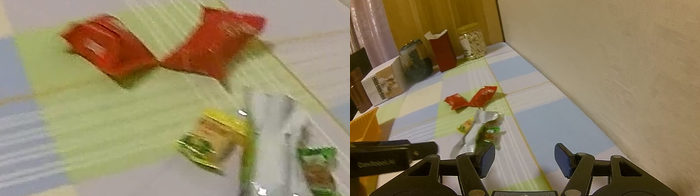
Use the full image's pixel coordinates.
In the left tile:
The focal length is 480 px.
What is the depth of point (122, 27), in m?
0.32
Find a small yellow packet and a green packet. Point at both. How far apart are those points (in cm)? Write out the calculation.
Small yellow packet: at (212, 140), depth ≈ 27.1 cm
Green packet: at (321, 175), depth ≈ 26.1 cm
Difference in the image plane ≈ 6.4 cm
Depth difference = 27.1 - 26.1 = 1.0 cm
Straight-line distance = sqrt(difference in the image plane^2 + depth difference^2) = sqrt(6.4^2 + 1.0^2) = 6.5 cm
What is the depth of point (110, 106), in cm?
29.0
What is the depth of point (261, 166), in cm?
24.7
